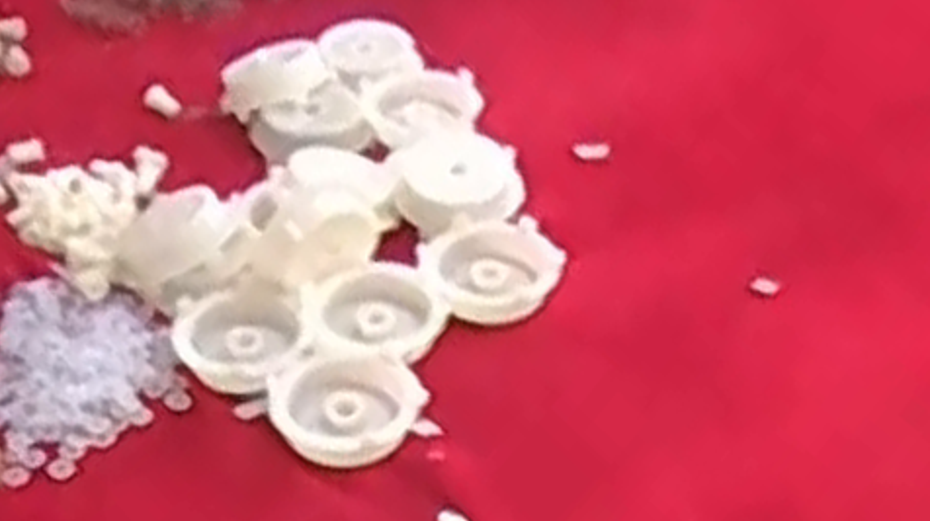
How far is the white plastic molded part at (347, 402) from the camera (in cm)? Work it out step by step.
Edges: (266, 405), (427, 405)
Actual size: about 6.4 cm
Size in pixels = 427 - 266 = 161 px
Focal length: about 1550 px
Depth = focal length * actual size / size in pixels = 1550 * 6.4 / 161 = 61.6 cm
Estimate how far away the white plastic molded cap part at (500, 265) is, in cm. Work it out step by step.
Edges: (419, 266), (565, 266)
Actual size: about 6.3 cm
Size in pixels = 565 - 419 = 146 px
Depth = focal length * actual size / size in pixels = 1550 * 6.3 / 146 = 66.9 cm
